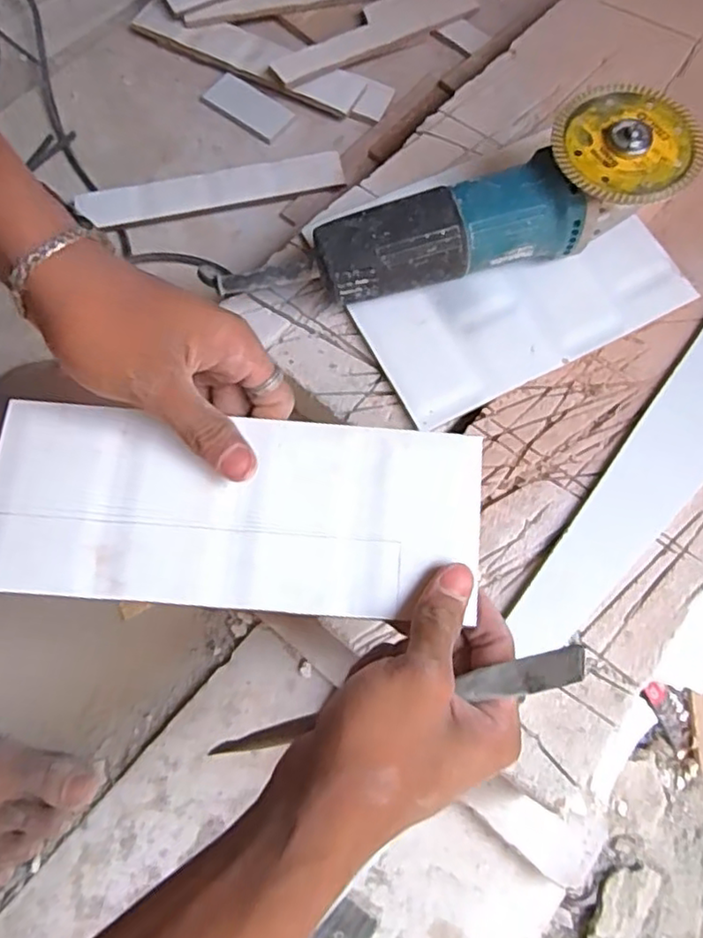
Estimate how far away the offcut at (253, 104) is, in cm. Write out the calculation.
Endpoints: (212, 84), (284, 130)
Real size ≈ 8.5 cm
Apparent size = √((284 − 212)² + (130 − 84)²) = 85 px
Focal length ≈ 640 px
Depth = focal length × real size / apparent size = 640 × 8.5 / 85 = 64.0 cm
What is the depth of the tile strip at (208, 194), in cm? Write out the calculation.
Endpoints: (82, 213), (342, 169)
Real size ≈ 24.7 cm
Apparent size = √((342 − 82)² + (213 − 169)²) = 264 px
Depth = focal length × real size / apparent size = 640 × 24.7 / 264 = 59.9 cm
